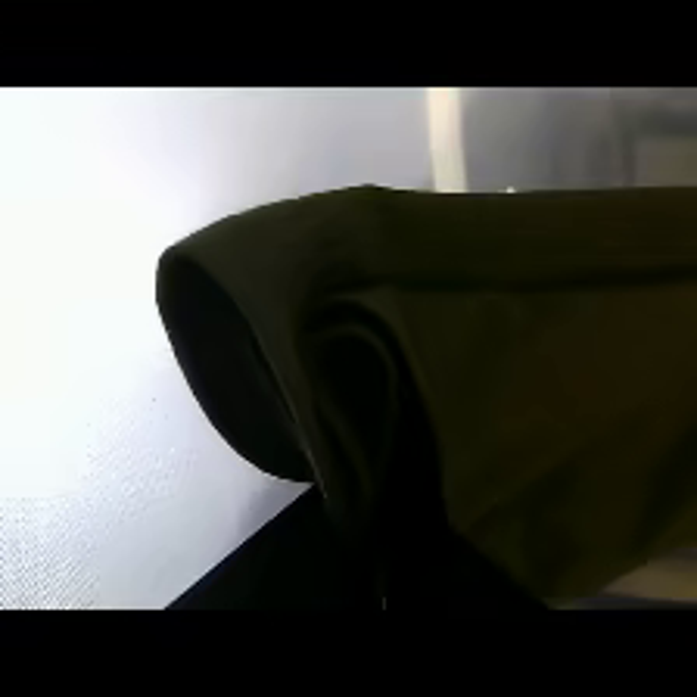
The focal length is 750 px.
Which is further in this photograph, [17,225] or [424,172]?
[424,172]

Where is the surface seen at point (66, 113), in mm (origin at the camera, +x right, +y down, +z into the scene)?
(-52, -50, 150)

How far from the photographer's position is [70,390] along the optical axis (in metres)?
0.155

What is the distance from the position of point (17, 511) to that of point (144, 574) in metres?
0.033

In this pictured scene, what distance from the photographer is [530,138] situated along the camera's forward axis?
0.755 feet

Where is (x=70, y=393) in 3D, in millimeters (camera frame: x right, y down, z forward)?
(-53, 7, 155)

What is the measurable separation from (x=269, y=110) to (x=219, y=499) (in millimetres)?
93

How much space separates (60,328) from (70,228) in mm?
20

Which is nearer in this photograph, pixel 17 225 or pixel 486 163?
pixel 17 225

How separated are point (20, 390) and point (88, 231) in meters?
0.035

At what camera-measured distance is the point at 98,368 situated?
6.23 inches

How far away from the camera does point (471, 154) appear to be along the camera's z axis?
216mm

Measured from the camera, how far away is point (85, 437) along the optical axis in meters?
0.158

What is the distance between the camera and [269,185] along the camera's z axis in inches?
7.02

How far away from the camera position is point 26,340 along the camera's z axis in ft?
0.491

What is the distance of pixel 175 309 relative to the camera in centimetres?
17.2

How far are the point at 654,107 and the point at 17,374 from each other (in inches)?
9.09

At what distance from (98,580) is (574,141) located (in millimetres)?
193

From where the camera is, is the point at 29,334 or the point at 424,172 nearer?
the point at 29,334

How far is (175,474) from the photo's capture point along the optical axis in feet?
0.562

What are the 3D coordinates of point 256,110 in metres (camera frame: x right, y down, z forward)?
(-0.016, -0.058, 0.172)
